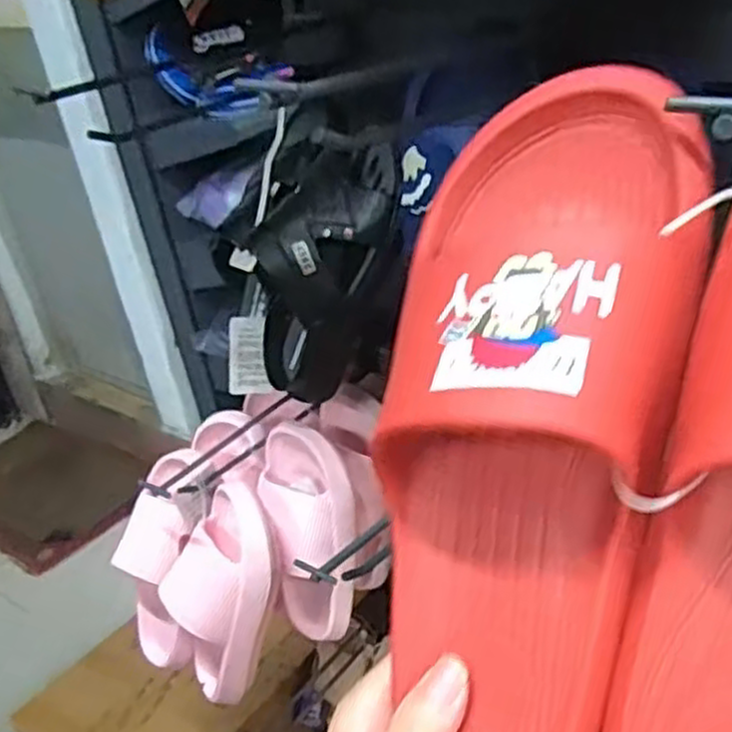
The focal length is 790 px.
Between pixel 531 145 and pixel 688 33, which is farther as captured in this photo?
pixel 688 33

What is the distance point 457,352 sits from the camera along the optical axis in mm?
261

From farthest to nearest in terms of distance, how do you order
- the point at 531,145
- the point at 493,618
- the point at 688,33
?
the point at 688,33 → the point at 531,145 → the point at 493,618

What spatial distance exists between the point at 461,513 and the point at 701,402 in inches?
3.82

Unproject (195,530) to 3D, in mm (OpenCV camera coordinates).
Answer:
(-173, 173, 804)

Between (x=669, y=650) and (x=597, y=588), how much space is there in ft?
0.10

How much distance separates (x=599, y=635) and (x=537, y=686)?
30 mm

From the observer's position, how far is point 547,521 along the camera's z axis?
277 mm

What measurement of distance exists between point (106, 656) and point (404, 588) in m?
1.18

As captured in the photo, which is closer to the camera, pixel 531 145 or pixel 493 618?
pixel 493 618

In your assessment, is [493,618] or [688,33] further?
[688,33]

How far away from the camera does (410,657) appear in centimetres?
29.1

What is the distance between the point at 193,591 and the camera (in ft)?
2.61

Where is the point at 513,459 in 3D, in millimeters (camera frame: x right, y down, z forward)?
(56, 37, 293)

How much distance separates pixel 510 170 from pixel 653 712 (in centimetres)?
20.7

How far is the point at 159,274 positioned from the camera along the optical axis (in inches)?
110.09

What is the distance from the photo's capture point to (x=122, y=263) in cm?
282.6

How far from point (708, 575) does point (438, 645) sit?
10.2 cm

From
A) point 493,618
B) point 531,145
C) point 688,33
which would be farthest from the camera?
point 688,33

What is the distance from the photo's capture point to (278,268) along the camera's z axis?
729mm

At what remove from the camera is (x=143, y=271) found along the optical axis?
2.80m

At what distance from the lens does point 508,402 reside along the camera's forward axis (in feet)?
0.79

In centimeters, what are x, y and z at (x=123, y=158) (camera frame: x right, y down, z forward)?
(-72.7, -60.2, 254.0)
